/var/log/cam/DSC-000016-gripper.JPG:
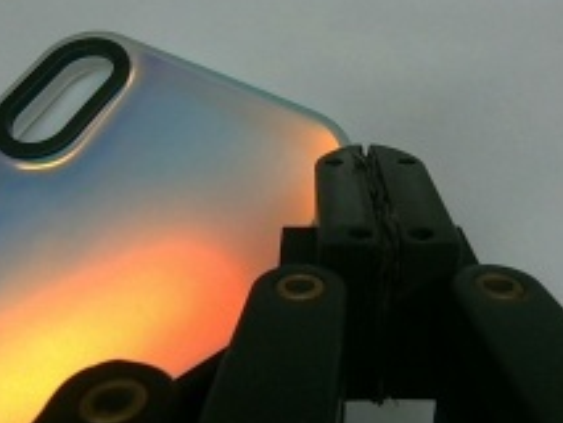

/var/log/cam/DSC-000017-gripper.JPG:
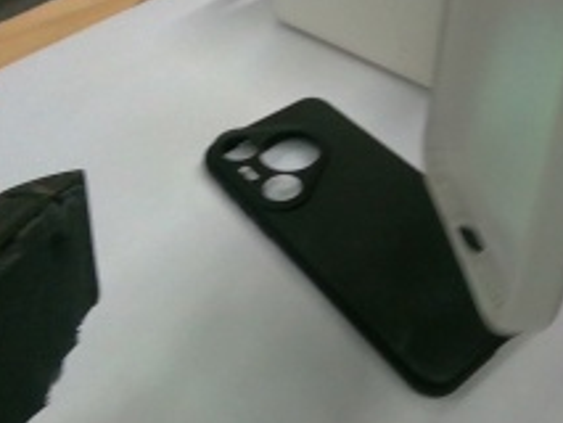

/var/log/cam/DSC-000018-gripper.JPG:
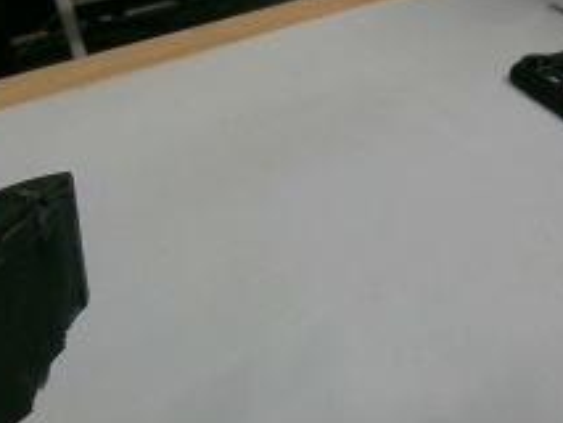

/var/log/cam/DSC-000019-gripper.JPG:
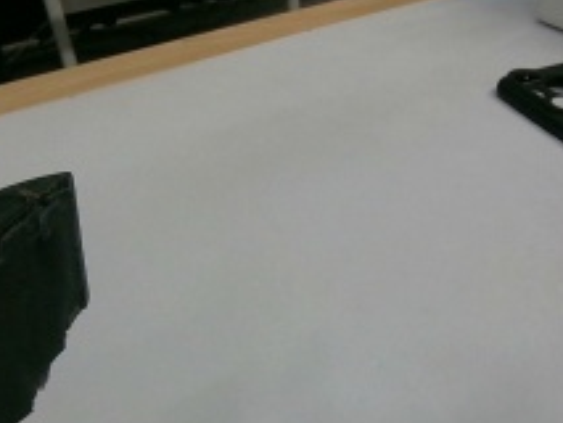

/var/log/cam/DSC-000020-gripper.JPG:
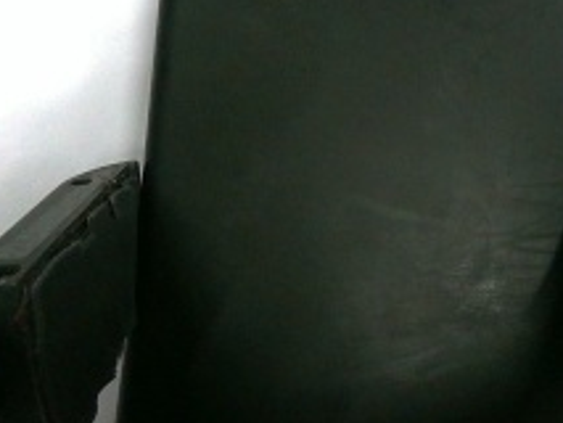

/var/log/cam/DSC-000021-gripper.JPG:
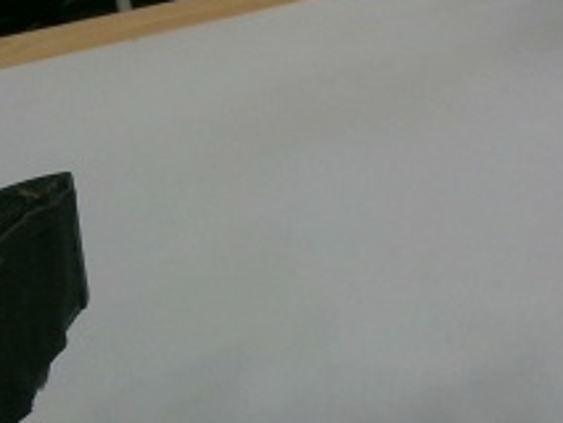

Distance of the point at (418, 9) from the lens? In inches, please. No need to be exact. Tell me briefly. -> Looks like 16 inches.
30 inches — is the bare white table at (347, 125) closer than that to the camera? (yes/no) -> yes
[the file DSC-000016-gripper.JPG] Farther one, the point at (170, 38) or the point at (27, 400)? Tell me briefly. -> It's the point at (170, 38).
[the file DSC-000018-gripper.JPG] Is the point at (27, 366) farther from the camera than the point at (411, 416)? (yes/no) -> no
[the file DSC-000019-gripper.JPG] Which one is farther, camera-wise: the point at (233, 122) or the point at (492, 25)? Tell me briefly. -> The point at (492, 25), by depth.
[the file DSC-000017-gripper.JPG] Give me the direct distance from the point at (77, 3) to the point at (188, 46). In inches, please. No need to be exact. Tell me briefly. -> My estimate is 6 inches.
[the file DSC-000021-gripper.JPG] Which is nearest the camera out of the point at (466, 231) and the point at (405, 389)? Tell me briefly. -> The point at (405, 389), by the look of it.
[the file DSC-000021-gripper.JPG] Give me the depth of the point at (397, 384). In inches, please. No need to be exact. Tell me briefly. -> Depth: 8 inches.
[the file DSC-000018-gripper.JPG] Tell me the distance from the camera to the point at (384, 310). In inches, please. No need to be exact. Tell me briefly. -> Estimated at 9 inches.
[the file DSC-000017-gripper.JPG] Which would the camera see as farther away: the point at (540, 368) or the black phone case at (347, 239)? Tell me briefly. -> Probably the black phone case at (347, 239).
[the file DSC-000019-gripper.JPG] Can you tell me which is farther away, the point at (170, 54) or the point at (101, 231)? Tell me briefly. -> The point at (170, 54), by depth.
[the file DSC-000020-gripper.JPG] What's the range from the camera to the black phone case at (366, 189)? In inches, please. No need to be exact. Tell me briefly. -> The black phone case at (366, 189) sits about 3 inches away.
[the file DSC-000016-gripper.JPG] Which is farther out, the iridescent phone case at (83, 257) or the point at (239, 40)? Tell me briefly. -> It would be the point at (239, 40).
